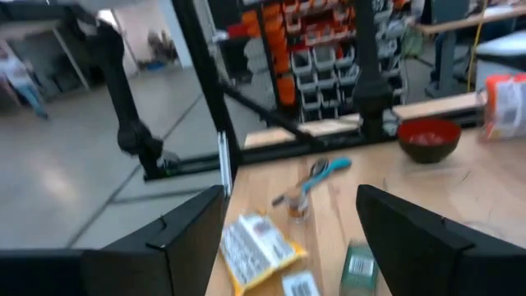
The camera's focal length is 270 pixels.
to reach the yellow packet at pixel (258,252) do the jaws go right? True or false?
False
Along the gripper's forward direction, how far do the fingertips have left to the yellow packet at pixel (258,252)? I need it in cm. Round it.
23 cm
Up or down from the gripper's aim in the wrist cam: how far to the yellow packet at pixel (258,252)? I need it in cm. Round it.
Down 24 cm
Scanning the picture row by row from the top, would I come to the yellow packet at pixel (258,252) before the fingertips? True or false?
False
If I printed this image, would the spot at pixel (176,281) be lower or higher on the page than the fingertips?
Lower
